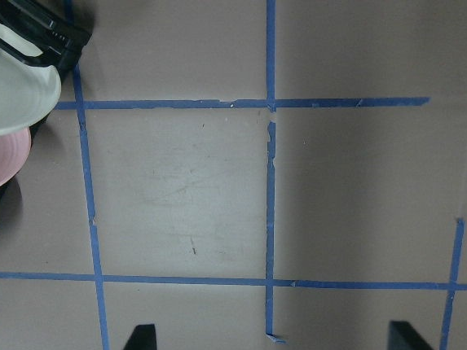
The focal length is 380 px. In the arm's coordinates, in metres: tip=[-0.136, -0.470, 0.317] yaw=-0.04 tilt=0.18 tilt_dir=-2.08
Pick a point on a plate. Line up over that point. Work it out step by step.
Plate: at (19, 94)
Going straight down, the gripper lands at: (270, 172)
Error right in the picture ≈ -0.288 m
Error up in the picture ≈ 0.102 m
Picture right, in the arm's axes = (cos(yaw), sin(yaw)) = (cos(-0.04), sin(-0.04)) = (0.999, -0.040)
Picture up, in the arm's axes = (-sin(yaw), cos(yaw)) = (0.040, 0.999)
Move = error right * picture right + error up * picture up = -0.288 * (0.999, -0.040) + 0.102 * (0.040, 0.999) = (-0.284, 0.113) m
Target = tip + move = (-0.136, -0.470) + (-0.284, 0.113) = (-0.420, -0.357) m
Distance to move = sqrt((-0.284)^2 + 0.113^2) = 0.306 m
Lined up before moving (within 0.02 m)? 0.306 >= 0.02, so no
